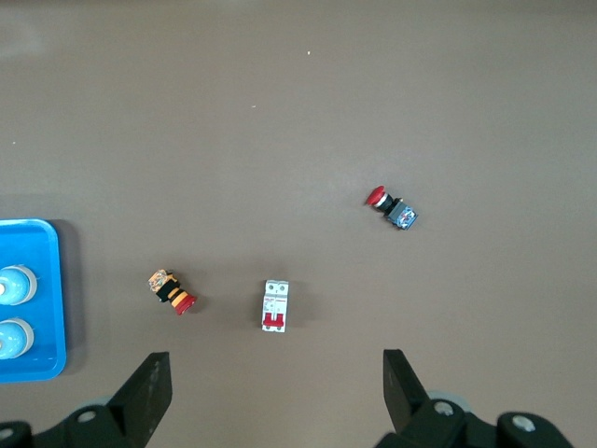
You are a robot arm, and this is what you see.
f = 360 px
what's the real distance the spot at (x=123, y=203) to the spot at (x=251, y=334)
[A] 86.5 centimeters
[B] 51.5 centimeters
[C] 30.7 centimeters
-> [C]
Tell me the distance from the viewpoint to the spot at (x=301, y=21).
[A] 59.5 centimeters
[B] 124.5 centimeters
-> [A]
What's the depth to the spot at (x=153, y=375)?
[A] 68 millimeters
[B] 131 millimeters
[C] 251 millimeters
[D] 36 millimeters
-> [B]
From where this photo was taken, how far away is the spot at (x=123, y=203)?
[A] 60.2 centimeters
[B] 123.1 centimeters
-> [A]
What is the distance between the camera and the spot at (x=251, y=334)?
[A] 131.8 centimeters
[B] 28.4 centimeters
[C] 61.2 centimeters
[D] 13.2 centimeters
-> [C]
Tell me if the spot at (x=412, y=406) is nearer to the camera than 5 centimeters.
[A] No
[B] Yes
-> [A]
